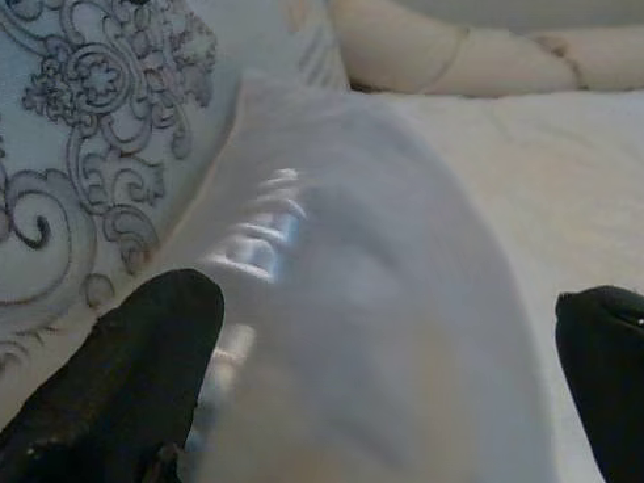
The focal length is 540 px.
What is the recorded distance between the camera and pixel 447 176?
12.55 inches

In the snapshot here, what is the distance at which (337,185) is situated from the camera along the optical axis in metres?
0.204

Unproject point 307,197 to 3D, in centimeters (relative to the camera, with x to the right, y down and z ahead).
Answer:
(-0.5, -1.5, 19.0)

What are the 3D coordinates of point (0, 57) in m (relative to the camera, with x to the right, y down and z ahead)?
(-0.118, -0.068, 0.205)

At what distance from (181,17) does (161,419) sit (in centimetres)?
30.2

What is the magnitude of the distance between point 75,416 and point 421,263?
15.8 centimetres

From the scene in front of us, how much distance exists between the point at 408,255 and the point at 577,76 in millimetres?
1003

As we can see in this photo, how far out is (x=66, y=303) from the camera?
213 millimetres

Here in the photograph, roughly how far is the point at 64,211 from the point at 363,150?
0.131 metres

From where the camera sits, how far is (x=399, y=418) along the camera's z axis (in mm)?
136

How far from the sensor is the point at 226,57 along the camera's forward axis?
1.233 ft

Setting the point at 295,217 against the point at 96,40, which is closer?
the point at 295,217

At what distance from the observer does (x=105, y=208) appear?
0.815 ft

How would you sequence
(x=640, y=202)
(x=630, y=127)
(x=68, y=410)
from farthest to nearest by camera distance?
(x=630, y=127), (x=640, y=202), (x=68, y=410)

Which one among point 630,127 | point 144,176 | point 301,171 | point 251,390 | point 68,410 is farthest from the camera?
point 630,127

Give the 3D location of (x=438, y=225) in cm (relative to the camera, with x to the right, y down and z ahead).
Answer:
(5.4, -0.7, 24.5)

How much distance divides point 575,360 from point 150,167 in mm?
240

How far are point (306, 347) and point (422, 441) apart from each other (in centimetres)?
3.9

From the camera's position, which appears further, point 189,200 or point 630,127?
point 630,127

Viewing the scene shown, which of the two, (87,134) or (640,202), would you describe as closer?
(87,134)

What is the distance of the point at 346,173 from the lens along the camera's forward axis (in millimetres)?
218

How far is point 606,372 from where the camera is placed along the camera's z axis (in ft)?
0.265

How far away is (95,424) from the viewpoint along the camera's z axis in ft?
0.201
